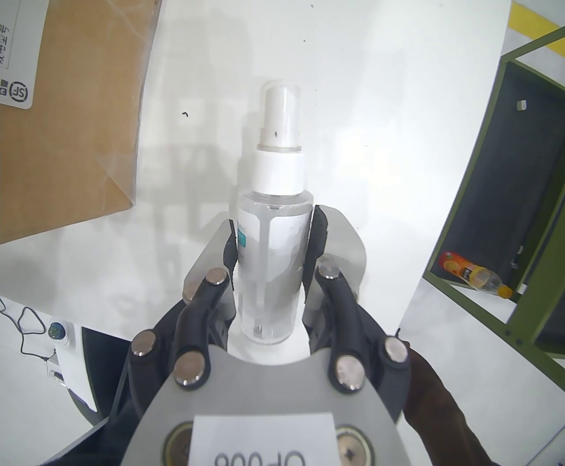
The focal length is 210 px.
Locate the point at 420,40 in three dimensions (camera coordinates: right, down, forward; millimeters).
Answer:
(93, -118, 120)

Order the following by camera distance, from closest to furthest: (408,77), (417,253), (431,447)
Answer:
1. (408,77)
2. (417,253)
3. (431,447)

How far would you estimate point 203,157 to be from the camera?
148mm

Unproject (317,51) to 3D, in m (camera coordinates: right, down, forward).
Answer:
(0.028, -0.110, 0.126)

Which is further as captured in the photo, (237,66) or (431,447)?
(431,447)

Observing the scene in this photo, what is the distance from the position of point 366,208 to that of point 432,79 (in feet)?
0.304

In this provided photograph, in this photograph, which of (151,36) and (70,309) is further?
(70,309)

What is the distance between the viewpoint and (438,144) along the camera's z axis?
0.440 feet

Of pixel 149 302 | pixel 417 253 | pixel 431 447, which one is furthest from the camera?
pixel 431 447

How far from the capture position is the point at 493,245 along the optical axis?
2.085 ft

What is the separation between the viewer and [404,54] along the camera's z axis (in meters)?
0.123

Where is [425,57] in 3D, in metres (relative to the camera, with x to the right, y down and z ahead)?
(0.096, -0.108, 0.122)

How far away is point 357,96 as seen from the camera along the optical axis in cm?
13.1

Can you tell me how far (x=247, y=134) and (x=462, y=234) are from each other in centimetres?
79.6

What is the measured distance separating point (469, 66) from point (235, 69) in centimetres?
15.3

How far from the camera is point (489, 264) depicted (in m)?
0.651

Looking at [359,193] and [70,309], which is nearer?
[359,193]

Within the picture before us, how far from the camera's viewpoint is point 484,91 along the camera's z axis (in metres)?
0.124

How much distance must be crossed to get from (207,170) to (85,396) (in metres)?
0.866

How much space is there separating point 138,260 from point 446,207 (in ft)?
0.777

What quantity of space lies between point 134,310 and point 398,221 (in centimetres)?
22.6

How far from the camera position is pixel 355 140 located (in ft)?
0.452

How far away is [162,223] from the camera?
16.2 cm
